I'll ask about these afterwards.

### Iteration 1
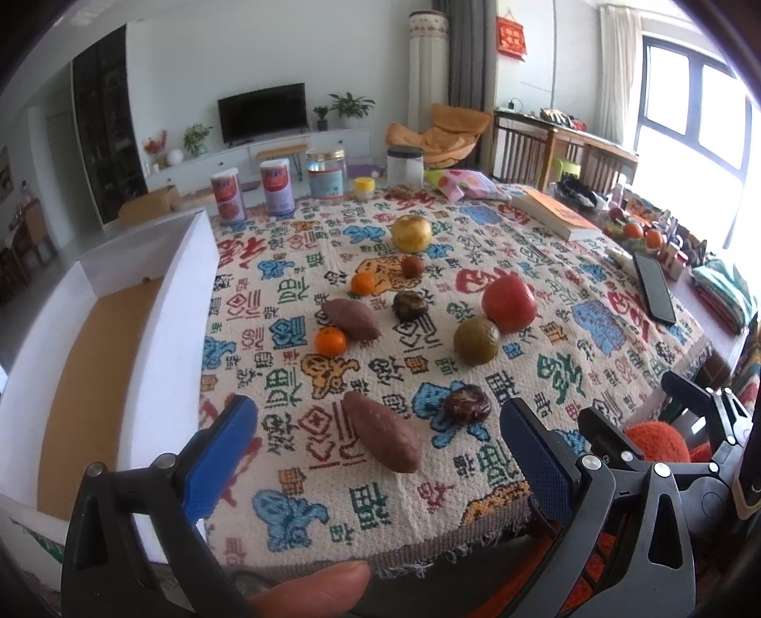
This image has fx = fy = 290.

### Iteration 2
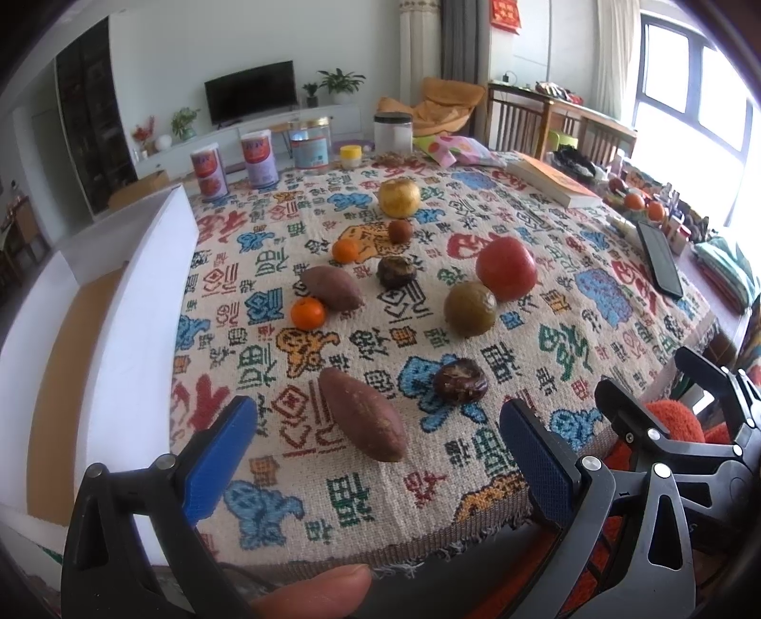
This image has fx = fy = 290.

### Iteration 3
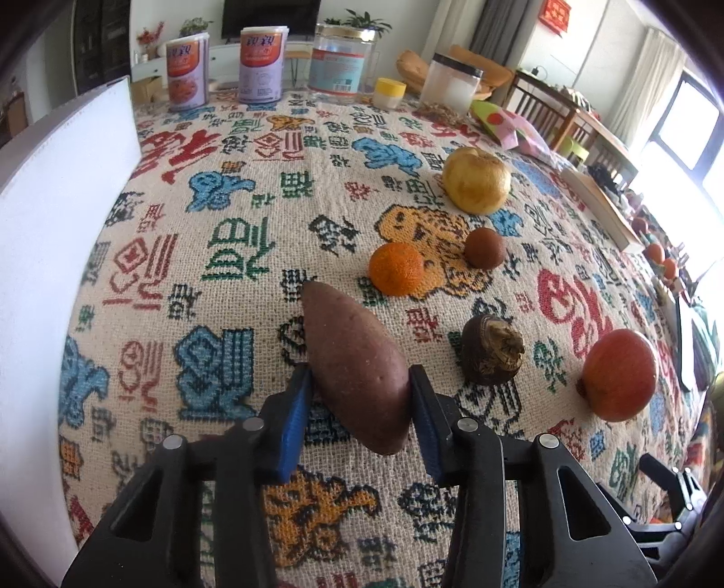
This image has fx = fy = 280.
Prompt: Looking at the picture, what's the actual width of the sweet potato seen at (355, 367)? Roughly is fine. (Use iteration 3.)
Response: Best guess: 4 cm.

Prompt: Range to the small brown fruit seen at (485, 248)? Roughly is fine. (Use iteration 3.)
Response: Roughly 18 cm from the viewpoint.

